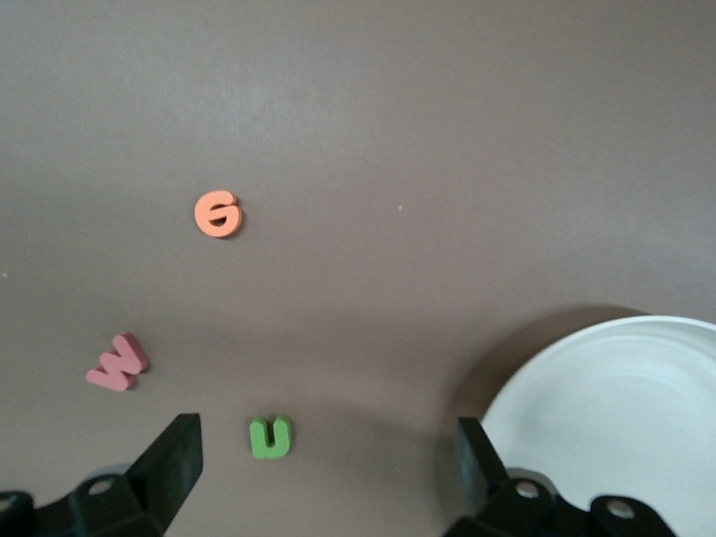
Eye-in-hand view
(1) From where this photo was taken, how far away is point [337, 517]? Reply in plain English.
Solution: It's roughly 27.3 centimetres from the lens.
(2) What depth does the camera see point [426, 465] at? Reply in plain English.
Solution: It's about 26.8 centimetres away.
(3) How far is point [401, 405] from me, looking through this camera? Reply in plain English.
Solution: It's roughly 26.4 centimetres from the lens.
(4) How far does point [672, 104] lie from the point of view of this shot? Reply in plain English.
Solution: It's about 24.4 centimetres away.
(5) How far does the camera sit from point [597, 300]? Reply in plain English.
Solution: Its depth is about 25.6 centimetres.
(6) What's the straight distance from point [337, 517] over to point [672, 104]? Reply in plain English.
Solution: The distance is about 31.8 centimetres.
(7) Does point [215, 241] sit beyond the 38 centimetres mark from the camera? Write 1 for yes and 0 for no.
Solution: 0
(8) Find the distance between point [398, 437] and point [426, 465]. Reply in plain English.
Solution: The distance is about 2.5 centimetres.
